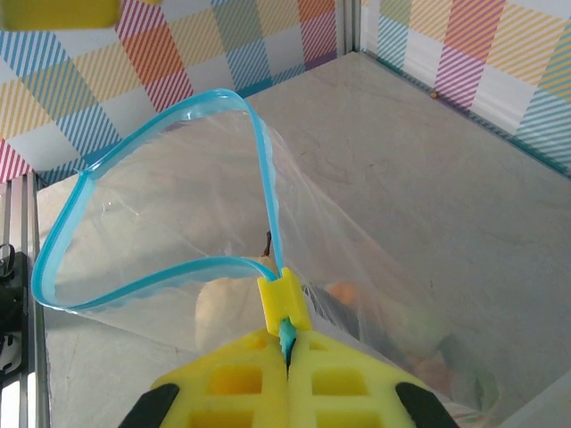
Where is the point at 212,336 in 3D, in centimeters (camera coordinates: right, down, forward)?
(-8.1, 14.4, 41.6)

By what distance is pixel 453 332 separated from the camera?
37.2 centimetres

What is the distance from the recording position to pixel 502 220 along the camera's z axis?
0.447 meters

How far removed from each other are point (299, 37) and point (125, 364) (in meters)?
0.695

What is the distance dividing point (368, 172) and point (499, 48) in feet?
0.840

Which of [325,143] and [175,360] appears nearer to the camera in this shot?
[175,360]

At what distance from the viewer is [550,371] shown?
0.336 metres

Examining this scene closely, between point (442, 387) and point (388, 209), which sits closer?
point (442, 387)

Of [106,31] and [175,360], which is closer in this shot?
[175,360]

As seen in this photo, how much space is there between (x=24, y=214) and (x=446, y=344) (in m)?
0.676

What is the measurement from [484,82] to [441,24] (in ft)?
0.405

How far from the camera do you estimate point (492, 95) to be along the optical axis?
0.548 m

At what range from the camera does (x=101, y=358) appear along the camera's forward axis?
41.6cm

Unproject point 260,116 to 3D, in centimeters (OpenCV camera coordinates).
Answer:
(-3.9, -19.0, 67.2)

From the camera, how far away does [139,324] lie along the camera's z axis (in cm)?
44.0

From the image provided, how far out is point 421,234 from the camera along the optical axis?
0.454 meters

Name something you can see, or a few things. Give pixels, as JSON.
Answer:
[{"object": "thin light-blue zipper", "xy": [266, 178]}]

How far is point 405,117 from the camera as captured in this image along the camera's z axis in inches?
23.79
